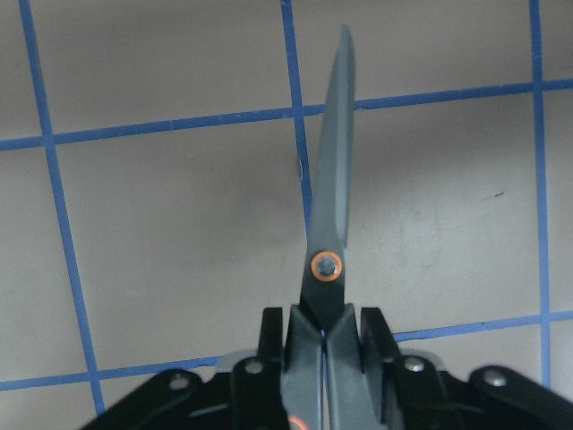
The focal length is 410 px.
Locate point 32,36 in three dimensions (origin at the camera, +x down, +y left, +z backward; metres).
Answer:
(-0.167, 0.242, -0.387)

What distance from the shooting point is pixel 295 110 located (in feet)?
1.327

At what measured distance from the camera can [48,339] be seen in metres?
0.420

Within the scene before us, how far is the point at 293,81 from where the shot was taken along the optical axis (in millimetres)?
401

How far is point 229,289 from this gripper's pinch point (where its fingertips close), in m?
0.271

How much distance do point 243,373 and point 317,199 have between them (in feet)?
0.223

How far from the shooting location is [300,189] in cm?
41.3

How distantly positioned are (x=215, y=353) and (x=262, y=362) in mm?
333

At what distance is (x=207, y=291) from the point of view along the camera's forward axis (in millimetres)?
420

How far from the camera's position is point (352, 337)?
0.471ft

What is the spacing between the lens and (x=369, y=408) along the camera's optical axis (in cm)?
13.6

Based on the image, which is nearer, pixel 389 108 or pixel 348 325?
pixel 348 325

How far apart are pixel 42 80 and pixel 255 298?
0.294 meters

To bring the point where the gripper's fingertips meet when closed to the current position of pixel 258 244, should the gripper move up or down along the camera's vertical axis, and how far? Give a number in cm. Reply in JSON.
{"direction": "up", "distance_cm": 2.8}

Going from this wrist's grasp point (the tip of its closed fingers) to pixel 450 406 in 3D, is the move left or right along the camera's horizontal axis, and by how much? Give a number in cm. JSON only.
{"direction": "right", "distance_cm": 2.4}

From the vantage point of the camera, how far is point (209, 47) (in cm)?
39.5

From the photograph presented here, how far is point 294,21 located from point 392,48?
9.9 cm

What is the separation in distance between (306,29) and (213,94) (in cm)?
10.9

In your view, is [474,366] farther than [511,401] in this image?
Yes

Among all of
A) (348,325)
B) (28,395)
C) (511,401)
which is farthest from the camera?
(28,395)

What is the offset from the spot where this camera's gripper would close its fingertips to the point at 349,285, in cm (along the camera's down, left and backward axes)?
(1.5, -4.9, -26.4)

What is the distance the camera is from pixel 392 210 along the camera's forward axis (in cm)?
41.8

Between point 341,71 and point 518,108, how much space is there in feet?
1.089

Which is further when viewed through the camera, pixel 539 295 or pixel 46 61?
pixel 539 295

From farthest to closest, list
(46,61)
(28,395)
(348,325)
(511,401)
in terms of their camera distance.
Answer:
1. (28,395)
2. (46,61)
3. (348,325)
4. (511,401)

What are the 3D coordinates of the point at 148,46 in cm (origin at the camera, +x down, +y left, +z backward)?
(-15.9, 13.5, -39.3)

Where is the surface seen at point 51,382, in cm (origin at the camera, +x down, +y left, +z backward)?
(17.3, 24.6, -42.4)
